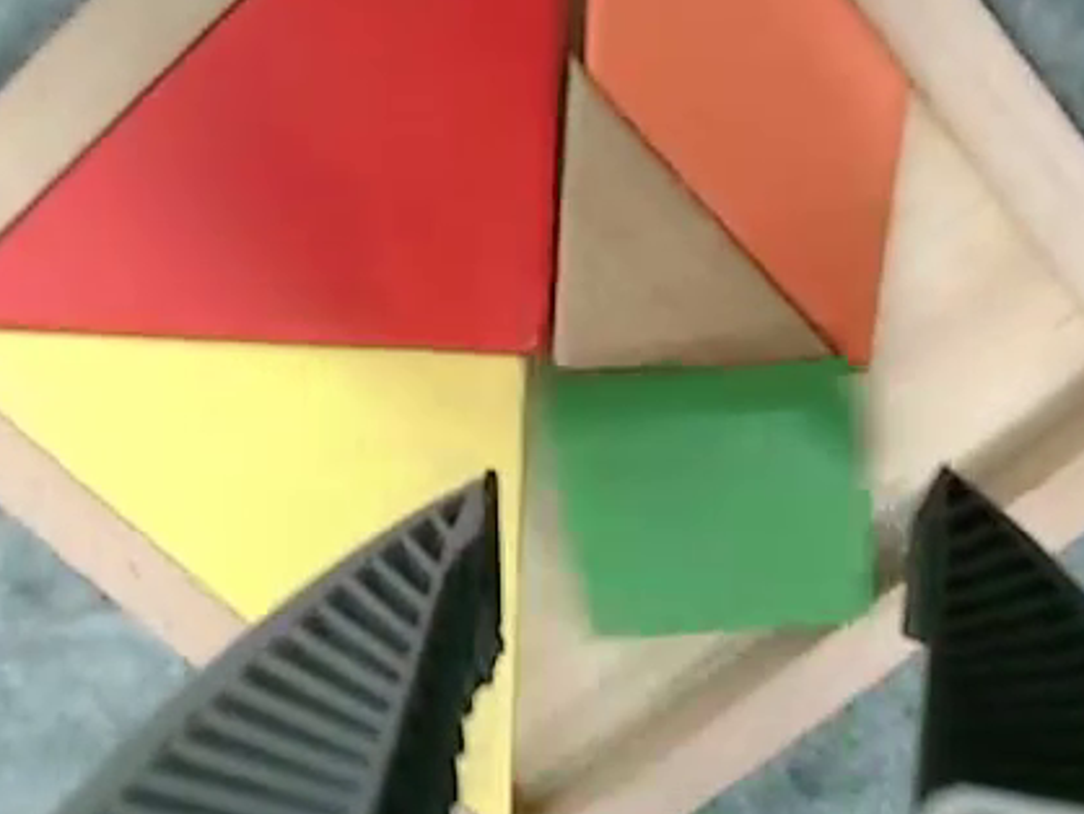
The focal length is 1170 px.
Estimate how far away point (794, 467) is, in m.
0.143
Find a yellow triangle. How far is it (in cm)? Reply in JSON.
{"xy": [258, 457], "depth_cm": 14.1}
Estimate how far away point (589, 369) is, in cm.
14.1
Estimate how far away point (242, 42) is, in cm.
11.9
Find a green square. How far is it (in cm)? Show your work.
Location: (711, 483)
Opposite edges: (563, 507), (866, 489)
Span in the image = √((866 − 563)² + (507 − 489)²) = 304 px
Real span ≈ 3.7 cm
Depth = focal length × real span / span in the image = 1170 × 3.7 / 304 = 14.2 cm
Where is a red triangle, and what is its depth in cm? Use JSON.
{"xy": [333, 177], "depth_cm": 12.6}
